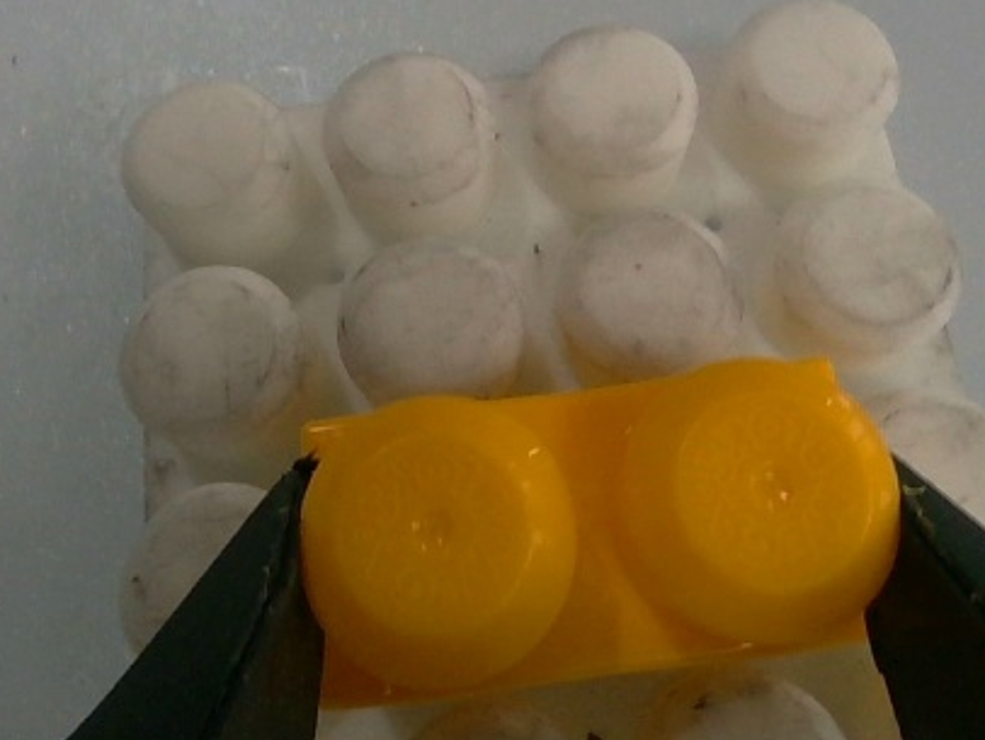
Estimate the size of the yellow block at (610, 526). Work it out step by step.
True size ≈ 5.3 cm
Opposite edges: (303, 563), (896, 492)
Size in the image = √((896 − 303)² + (563 − 492)²) = 597 px
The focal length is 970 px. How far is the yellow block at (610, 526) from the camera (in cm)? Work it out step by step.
Depth = focal length × true size ÷ size in the image = 970 × 5.3 ÷ 597 = 8.6 cm
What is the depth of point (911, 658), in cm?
8.7
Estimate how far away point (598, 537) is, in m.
0.091
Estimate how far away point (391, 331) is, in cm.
12.0
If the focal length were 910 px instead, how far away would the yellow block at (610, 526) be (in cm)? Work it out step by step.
Depth = focal length × true size ÷ size in the image = 910 × 5.3 ÷ 597 = 8.1 cm
